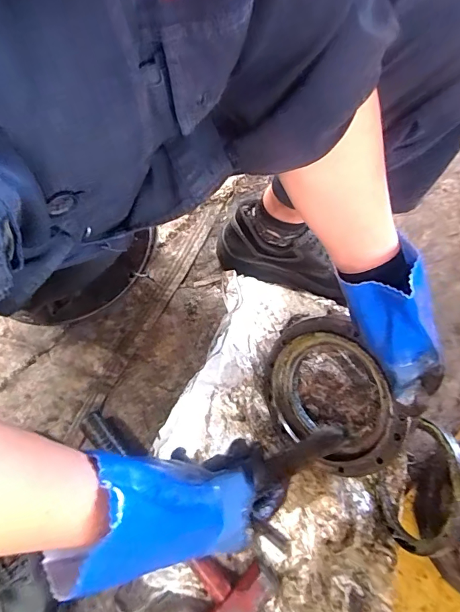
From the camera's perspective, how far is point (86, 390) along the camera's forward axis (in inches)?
24.28

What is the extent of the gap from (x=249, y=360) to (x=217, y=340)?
63mm

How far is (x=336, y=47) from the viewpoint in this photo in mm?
248

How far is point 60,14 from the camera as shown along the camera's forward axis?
0.545ft

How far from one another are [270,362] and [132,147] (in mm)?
410

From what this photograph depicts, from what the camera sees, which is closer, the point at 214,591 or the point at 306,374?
the point at 214,591

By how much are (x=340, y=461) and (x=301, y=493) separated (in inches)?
2.83

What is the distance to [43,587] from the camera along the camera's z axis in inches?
19.37

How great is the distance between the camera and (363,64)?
0.256 m

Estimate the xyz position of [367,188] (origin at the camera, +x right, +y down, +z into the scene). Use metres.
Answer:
(0.111, -0.095, 0.339)

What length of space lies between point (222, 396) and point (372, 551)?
0.888ft

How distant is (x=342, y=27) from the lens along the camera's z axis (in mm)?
242

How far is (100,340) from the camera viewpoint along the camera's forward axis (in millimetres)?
643

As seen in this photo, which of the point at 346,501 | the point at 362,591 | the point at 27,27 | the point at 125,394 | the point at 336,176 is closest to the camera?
the point at 27,27

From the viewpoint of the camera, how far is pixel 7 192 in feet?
0.567

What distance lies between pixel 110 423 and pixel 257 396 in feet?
0.709

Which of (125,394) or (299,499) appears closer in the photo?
(299,499)

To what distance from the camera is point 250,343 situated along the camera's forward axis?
62.1 centimetres

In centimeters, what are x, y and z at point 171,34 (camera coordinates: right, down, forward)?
(-2.8, -13.0, 20.2)

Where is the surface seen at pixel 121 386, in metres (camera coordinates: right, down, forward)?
(-0.162, 0.120, 0.619)

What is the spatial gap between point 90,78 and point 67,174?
50 mm

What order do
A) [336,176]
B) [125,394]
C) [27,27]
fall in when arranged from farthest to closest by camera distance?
1. [125,394]
2. [336,176]
3. [27,27]
